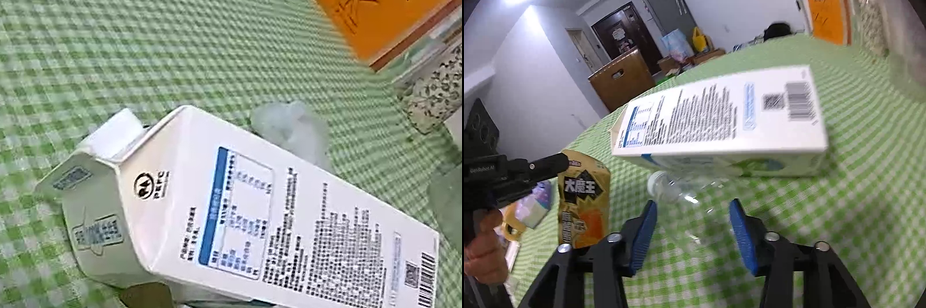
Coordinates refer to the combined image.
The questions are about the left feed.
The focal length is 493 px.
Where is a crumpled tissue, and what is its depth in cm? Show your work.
Location: (286, 123)
Opposite edges: (257, 107), (329, 144)
Apparent span = √((329 − 257)² + (144 − 107)²) = 81 px
Real span ≈ 6.4 cm
Distance from the camera = focal length × real span ÷ apparent span = 493 × 6.4 ÷ 81 = 39.0 cm
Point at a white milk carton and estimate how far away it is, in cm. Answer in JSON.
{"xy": [249, 224], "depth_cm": 19.6}
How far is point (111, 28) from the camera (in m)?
0.35
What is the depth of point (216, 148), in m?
0.20
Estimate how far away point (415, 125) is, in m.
0.64
